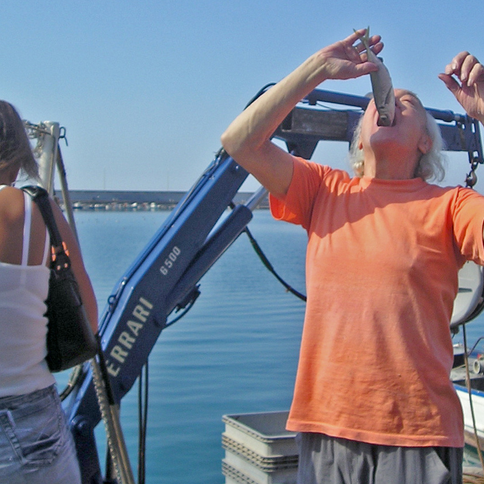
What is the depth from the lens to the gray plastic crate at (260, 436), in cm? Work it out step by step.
Opposite edges: (228, 436), (294, 433)
Real size parallel to the image plane ≈ 32.4 cm
Apparent size = √((294 − 228)² + (436 − 433)²) = 66 px
Focal length ≈ 740 px
Depth = focal length × real size ÷ apparent size = 740 × 32.4 ÷ 66 = 363.3 cm
